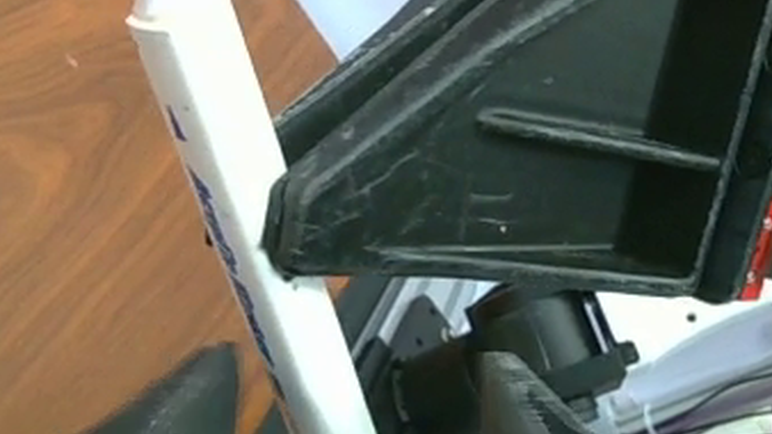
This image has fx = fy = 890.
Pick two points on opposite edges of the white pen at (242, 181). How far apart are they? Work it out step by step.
Physical size: about 1.2 cm
Edges: (198, 199), (283, 166)
Apparent size = sqrt((283 - 198)^2 + (199 - 166)^2) = 91 px
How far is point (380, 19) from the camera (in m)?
0.770
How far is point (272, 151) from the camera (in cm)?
11.6
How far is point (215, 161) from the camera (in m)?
0.111
